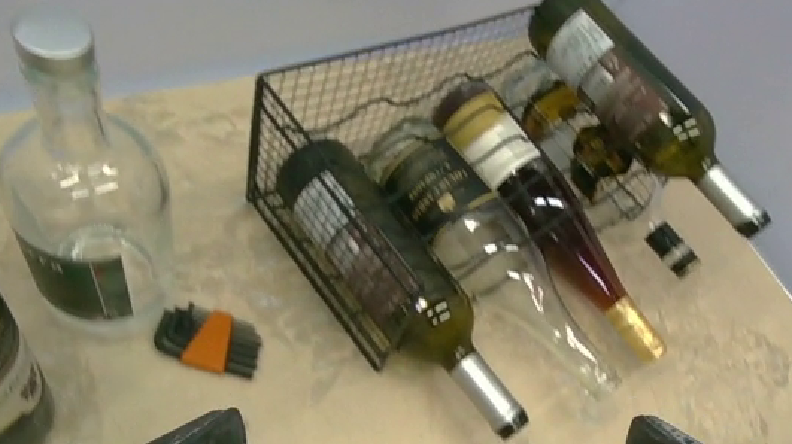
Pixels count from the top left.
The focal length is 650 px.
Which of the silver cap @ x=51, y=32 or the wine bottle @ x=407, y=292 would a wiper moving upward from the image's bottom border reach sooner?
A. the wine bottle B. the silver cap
A
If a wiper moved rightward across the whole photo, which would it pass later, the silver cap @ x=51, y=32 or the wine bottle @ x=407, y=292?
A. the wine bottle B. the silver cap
A
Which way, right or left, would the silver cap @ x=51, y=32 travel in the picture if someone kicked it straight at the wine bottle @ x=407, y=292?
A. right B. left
A
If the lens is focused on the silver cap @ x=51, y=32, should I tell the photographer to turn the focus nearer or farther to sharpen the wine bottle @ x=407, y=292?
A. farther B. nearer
A
